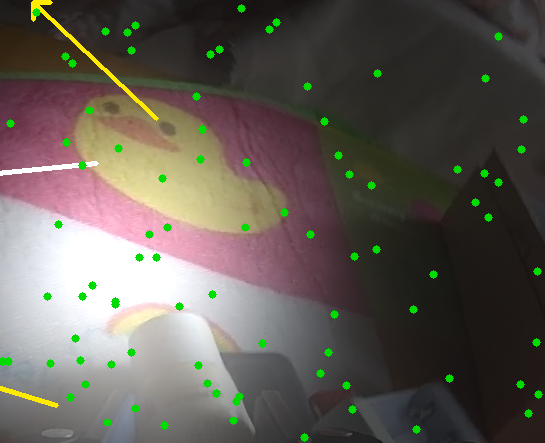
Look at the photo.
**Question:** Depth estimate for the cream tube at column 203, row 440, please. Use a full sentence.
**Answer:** The camera is separated from the cream tube at column 203, row 440 by 126 millimetres.

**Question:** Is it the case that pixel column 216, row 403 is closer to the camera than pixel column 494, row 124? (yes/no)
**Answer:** yes

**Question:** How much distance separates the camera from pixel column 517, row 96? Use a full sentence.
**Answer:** Pixel column 517, row 96 has a depth from the camera of 468 millimetres.

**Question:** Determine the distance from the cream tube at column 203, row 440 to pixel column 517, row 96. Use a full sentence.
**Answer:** From the cream tube at column 203, row 440 to pixel column 517, row 96 it is 441 millimetres.

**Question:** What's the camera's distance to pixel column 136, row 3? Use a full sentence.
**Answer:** The range from the camera to pixel column 136, row 3 is 445 millimetres.

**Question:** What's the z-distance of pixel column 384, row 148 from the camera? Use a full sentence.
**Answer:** Along the camera's viewing axis, pixel column 384, row 148 is 489 millimetres out.

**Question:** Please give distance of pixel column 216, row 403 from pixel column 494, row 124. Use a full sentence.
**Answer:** In the real scene, pixel column 216, row 403 and pixel column 494, row 124 are separated by 423 millimetres, point to point.

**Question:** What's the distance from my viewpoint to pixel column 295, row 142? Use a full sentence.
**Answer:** In this image, the depth of pixel column 295, row 142 is roughly 395 millimetres.

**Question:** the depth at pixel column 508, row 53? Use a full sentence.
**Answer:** Measured from the camera, pixel column 508, row 53 is 455 millimetres away.

